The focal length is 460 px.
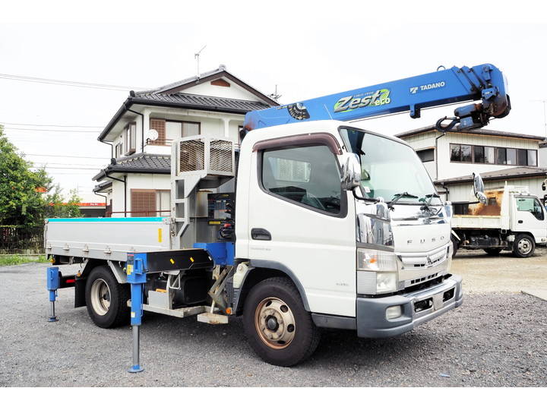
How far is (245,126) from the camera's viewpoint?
266 inches

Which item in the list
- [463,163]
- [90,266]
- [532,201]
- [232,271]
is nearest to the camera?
[232,271]

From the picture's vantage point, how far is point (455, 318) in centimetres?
700

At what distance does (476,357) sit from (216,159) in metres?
3.86

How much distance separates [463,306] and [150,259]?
5.49m

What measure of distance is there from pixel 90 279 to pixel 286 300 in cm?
383

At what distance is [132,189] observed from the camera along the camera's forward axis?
17.7 m

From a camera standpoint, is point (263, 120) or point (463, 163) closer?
point (263, 120)

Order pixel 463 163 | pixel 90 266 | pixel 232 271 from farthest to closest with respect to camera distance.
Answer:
pixel 463 163, pixel 90 266, pixel 232 271

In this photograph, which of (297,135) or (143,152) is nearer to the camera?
(297,135)

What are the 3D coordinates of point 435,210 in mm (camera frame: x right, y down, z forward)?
(1822, 64, 5117)

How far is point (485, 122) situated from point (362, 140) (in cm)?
181

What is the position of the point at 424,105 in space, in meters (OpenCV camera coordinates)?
(1.88, -1.24, 5.68)

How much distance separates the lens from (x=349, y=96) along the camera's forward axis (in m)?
6.06

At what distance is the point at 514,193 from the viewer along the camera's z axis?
16812mm

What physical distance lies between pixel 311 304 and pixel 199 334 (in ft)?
8.27

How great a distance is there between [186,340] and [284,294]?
210cm

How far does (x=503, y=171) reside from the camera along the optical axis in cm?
2220

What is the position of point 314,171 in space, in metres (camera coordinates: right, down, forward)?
(0.42, -0.35, 4.73)

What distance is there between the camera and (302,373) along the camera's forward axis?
4.64m

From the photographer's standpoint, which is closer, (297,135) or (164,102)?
(297,135)

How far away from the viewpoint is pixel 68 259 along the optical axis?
7.77 metres

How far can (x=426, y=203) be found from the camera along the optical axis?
5.09 metres
